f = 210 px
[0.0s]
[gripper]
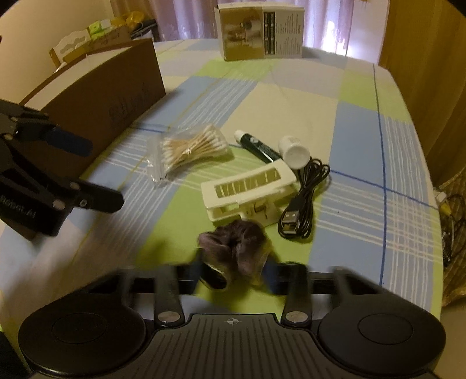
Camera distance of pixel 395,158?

23.1 cm

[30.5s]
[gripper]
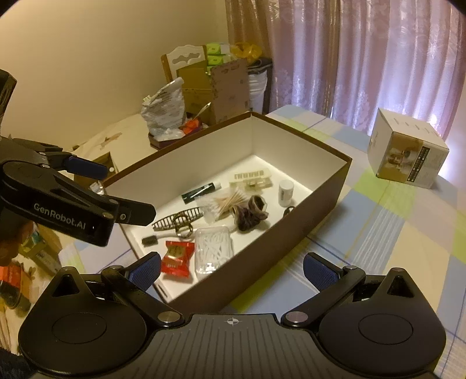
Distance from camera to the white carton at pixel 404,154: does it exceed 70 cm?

No

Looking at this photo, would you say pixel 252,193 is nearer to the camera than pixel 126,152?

Yes

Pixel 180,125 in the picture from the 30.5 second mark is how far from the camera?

111.5 cm

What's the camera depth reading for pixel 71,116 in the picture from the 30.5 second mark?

113.8 cm

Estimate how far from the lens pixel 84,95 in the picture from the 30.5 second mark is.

112.9 cm

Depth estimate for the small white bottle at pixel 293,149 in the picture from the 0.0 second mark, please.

20.1 cm

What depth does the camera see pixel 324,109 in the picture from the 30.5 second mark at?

136.5 cm

